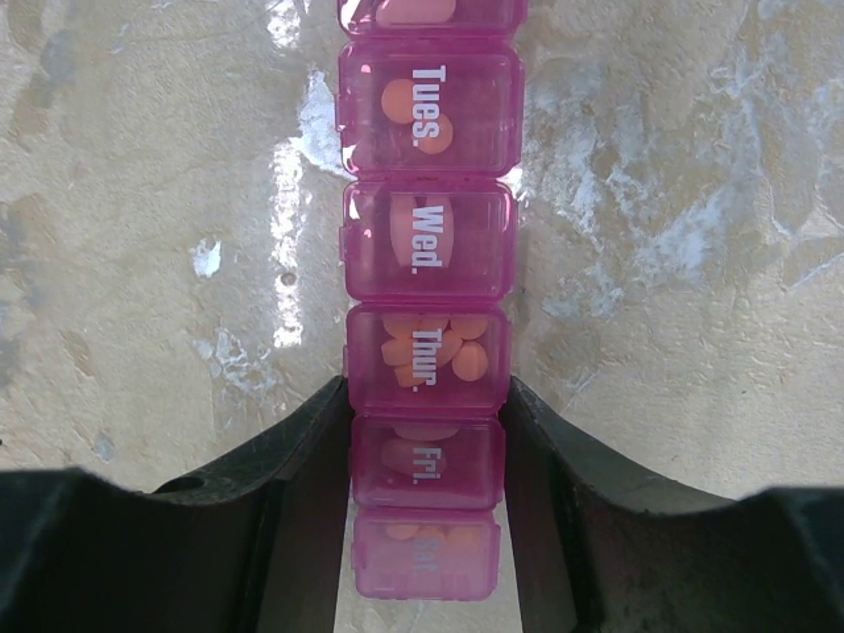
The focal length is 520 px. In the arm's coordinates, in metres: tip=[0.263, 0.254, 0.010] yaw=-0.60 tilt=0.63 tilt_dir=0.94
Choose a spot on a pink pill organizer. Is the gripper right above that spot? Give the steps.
Pink pill organizer: at (423, 554)
Where the gripper would land: (427, 386)
Gap right in the image ~ -0.001 m
Gap up in the image ~ -0.041 m
Image right, in the arm's axes = (cos(yaw), sin(yaw)) = (cos(-0.60), sin(-0.60)) = (0.825, -0.565)
Image up, in the arm's axes = (-sin(yaw), cos(yaw)) = (0.565, 0.825)
Move = gap right * image right + gap up * image up = -0.001 * (0.825, -0.565) + (-0.041) * (0.565, 0.825) = (-0.024, -0.033) m
Goal = tip + move = (0.263, 0.254) + (-0.024, -0.033) = (0.239, 0.221) m
Distance to move = sqrt((-0.024)**2 + (-0.033)**2) = 0.041 m
Lined up (within 0.02 m)? 0.041 >= 0.02, so no
